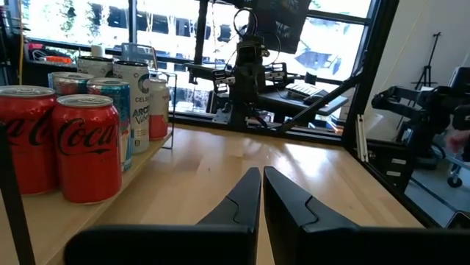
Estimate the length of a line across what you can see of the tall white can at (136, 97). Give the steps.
Real size ≈ 14.9 cm
Opposite edges: (128, 61), (148, 144)
Apparent size = sqrt((148 - 128)^2 + (144 - 61)^2) = 85 px
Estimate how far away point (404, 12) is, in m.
2.669
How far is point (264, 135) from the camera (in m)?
0.767
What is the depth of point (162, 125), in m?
0.494
